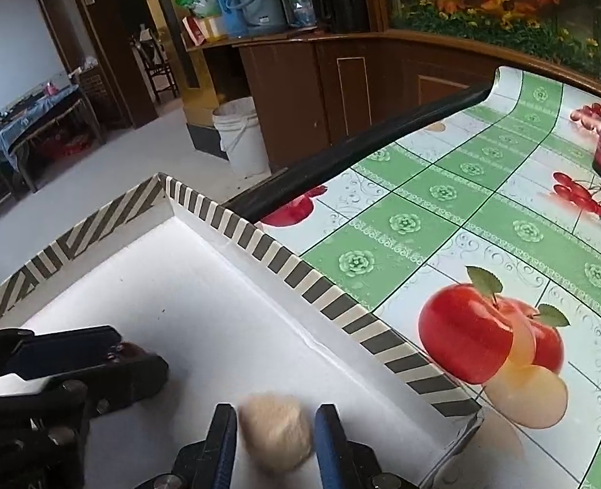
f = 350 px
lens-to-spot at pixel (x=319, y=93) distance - 1.288m.
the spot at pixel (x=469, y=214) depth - 0.228m.
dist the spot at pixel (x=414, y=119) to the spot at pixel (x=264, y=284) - 0.265m.
